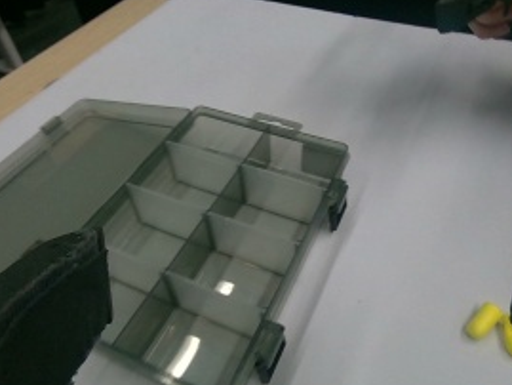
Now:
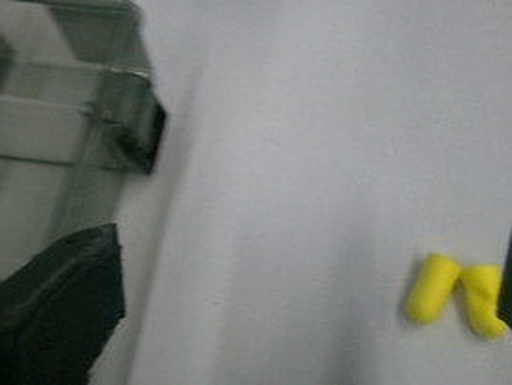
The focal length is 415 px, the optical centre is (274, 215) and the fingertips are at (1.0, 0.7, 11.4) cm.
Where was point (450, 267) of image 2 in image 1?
[495, 310]
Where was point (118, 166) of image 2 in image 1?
[320, 223]
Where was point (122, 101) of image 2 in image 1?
[337, 191]
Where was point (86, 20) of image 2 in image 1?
[319, 154]
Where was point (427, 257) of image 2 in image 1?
[483, 304]
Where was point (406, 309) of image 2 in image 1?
[466, 330]
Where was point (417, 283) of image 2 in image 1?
[475, 317]
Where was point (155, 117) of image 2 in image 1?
[344, 204]
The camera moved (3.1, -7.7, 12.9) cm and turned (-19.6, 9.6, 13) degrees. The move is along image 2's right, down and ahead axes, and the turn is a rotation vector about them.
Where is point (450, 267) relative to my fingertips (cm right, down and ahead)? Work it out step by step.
Same point in image 1: (495, 310)
Lens distortion: small
Without the rotation = (495, 310) rotated by (19.6, -9.6, -13) degrees = (411, 125)
Disparity in y = 125 - 267 = -142 px
Pixels from centre = 125 - 215 = -90 px
Depth = (focal length * move down - pixels from centre * move ahead) / disparity = (415 * (-7.7) - (-90) * 12.9) / (-142) = (-3195.5 - (-1161)) / (-142) = -2034.5 / (-142) = 14.3 cm
Right of the camera = (x - centre x) * depth / focal length = (450 - 274) * 14.3 / 415 = 6.1 cm
Down from the camera = (y - centre y) * depth / focal length = (267 - 215) * 14.3 / 415 = 1.8 cm
Offset = (right, down, depth) - fingertips = (6.1, 1.8, 14.3) - (1.0, 0.7, 11.4) = (5.1, 1.1, 2.9) cm
Would closing now pinch that exact spot? no
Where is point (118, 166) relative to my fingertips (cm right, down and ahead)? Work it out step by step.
Same point in image 1: (320, 223)
Lens distortion: small
Without the rotation = (320, 223) rotated by (19.6, -9.6, -13) degrees = (235, 74)
Disparity in x = 235 - 118 = 117 px
Pixels from centre = 235 - 274 = -39 px
Depth = (focal length * move right - pixels from centre * move ahead) / disparity = (415 * 3.1 - (-39) * 12.9) / 117 = (1286.5 - (-503.1)) / 117 = 1789.6 / 117 = 15.3 cm
Right of the camera = (x - centre x) * depth / focal length = (118 - 274) * 15.3 / 415 = -5.8 cm
Down from the camera = (y - centre y) * depth / focal length = (166 - 215) * 15.3 / 415 = -1.8 cm
Offset = (right, down, depth) - fingertips = (-5.8, -1.8, 15.3) - (1.0, 0.7, 11.4) = (-6.8, -2.5, 3.9) cm
Would closing now pinch that exact spot? no
